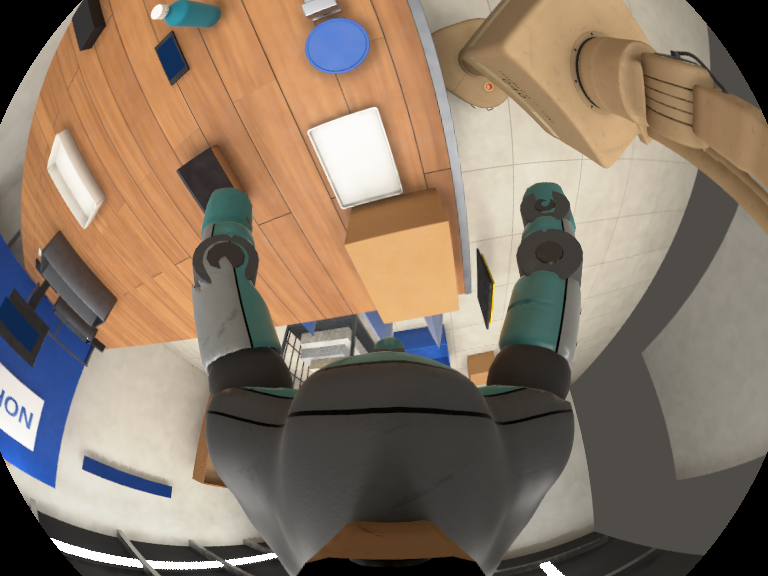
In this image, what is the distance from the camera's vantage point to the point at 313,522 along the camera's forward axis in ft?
0.07

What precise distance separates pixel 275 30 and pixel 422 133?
40.6 centimetres

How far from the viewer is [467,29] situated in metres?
0.64

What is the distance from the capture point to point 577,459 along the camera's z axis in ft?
11.29

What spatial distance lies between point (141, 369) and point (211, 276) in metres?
5.18

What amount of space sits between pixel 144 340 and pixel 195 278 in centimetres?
222.7

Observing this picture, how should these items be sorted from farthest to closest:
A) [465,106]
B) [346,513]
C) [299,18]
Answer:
[465,106], [299,18], [346,513]

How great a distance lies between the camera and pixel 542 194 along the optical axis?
0.268ft

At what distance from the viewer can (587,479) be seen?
3016mm

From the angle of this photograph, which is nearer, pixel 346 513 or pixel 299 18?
pixel 346 513

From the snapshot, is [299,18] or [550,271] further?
[299,18]

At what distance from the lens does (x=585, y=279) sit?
2.15 meters

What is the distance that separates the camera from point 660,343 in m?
3.47

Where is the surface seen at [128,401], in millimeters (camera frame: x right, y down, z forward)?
(-4247, 1887, 2300)

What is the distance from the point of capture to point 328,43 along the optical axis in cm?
29.4

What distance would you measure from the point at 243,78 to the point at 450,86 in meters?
0.93

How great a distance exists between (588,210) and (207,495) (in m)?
7.40

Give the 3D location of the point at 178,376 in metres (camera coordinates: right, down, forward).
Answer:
(-4.010, 1.727, 3.541)

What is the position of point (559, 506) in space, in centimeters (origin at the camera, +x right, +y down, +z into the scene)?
(370.1, 460.7, 290.5)

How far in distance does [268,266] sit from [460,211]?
24.30 inches

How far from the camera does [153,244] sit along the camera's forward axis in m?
0.67

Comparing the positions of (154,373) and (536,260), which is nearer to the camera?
(536,260)

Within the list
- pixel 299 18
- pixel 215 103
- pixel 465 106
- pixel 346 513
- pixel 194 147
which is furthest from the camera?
pixel 465 106
